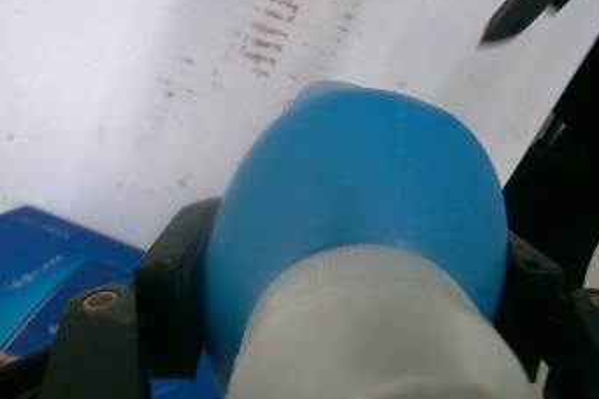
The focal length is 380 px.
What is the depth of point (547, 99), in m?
0.312
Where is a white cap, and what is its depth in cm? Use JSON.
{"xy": [371, 338], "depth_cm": 4.7}
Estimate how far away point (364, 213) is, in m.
0.068
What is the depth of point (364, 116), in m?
0.073
